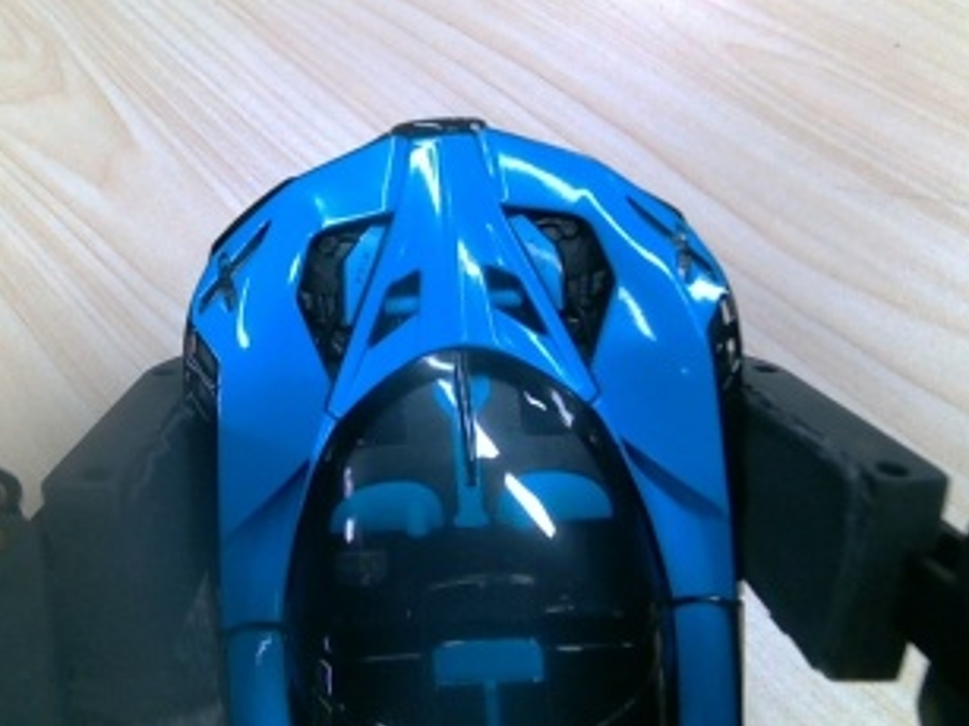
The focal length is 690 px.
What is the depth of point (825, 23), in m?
0.225
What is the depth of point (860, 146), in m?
0.206
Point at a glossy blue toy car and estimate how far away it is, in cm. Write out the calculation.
Location: (462, 333)
Edge pixels: (216, 426), (721, 422)
Apparent size = √((721 − 216)² + (426 − 422)²) = 505 px
Real size ≈ 5.7 cm
Distance = focal length × real size / apparent size = 690 × 5.7 / 505 = 7.8 cm
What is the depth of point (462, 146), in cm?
8.2
